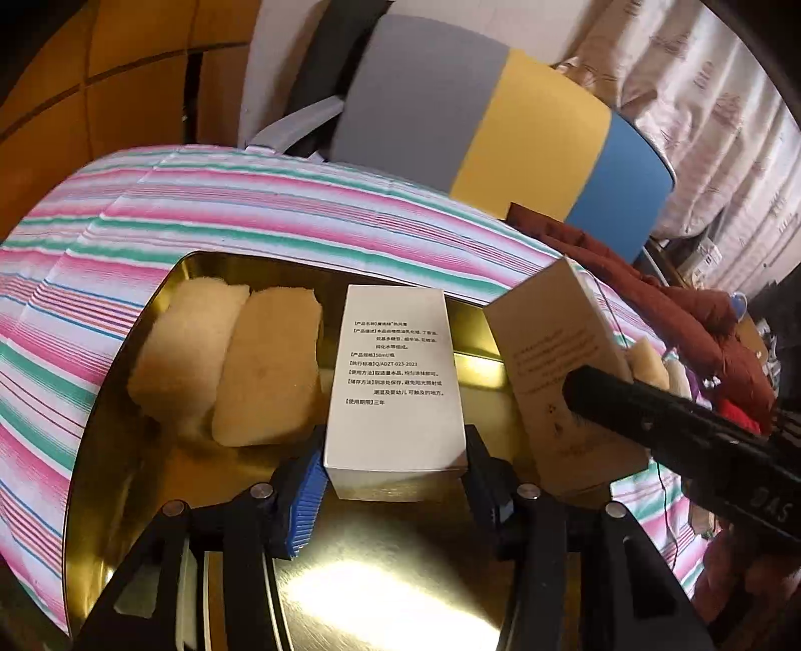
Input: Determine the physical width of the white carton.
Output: Approximately 1.9 inches
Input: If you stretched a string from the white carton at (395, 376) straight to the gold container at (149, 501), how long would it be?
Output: Approximately 5.9 inches
